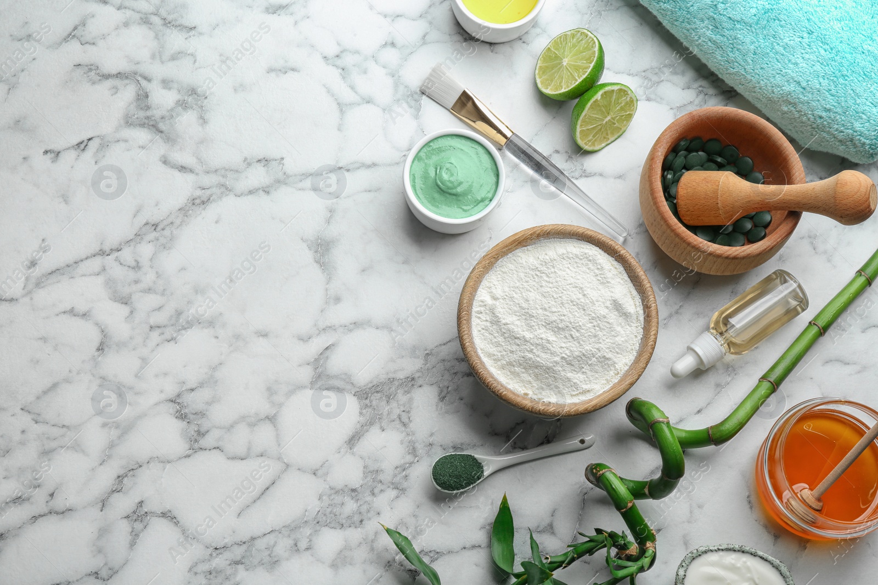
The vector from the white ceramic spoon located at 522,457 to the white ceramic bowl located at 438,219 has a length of 0.173 m.
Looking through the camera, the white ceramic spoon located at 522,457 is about 0.557 m away.
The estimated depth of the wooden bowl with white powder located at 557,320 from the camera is 0.513 m.
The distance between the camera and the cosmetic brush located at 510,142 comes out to 0.577 m.
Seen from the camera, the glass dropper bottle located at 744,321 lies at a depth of 0.561 m.
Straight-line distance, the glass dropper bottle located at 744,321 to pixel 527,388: 0.167 m.
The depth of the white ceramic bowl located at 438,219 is 0.536 m.
